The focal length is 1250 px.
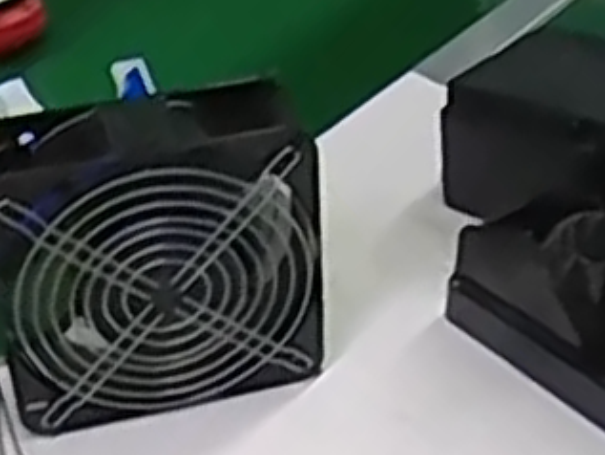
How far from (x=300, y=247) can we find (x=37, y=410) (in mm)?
147

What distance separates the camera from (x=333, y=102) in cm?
187.0

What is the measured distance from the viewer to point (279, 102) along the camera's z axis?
1.900 ft

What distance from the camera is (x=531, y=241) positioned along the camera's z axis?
1.954ft

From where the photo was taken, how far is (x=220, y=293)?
572mm

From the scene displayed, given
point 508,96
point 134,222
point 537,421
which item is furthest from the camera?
point 508,96

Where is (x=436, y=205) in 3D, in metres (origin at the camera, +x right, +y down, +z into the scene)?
(0.077, -0.013, 0.725)

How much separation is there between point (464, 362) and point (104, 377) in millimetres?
181

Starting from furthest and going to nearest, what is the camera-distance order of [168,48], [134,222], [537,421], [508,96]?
[168,48], [508,96], [537,421], [134,222]

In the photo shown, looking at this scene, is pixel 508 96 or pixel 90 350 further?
pixel 508 96

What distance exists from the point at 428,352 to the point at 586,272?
0.094m

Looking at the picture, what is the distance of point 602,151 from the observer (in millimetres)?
631

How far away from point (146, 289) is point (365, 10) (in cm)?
125.5

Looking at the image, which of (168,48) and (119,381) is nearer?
(119,381)

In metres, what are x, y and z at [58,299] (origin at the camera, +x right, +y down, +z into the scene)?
(-0.109, 0.032, 0.556)

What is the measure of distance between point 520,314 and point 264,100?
0.164 meters

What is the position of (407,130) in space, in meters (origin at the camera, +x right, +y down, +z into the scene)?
(0.066, -0.061, 0.784)

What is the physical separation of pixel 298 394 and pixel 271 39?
1.252 meters

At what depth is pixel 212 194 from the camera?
1.782 ft

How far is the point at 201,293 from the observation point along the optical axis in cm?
56.9

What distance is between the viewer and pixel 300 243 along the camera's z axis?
57.3 cm

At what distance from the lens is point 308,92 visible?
1.887m

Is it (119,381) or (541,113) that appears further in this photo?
(541,113)
